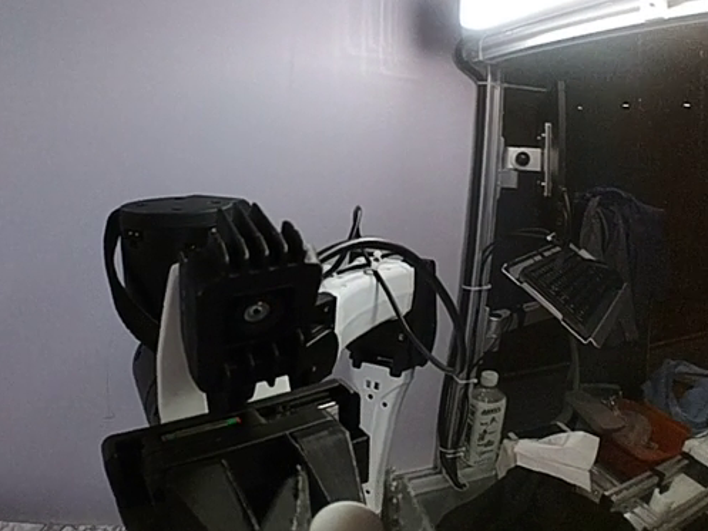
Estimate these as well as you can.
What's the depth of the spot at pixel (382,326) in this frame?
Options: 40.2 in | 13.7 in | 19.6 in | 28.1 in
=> 19.6 in
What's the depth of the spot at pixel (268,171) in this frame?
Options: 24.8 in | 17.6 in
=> 24.8 in
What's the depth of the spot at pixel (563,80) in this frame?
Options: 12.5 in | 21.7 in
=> 21.7 in
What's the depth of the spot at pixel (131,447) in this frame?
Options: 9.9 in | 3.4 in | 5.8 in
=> 5.8 in
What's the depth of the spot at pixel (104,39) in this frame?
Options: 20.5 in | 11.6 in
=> 20.5 in
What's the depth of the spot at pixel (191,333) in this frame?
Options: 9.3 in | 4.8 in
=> 4.8 in
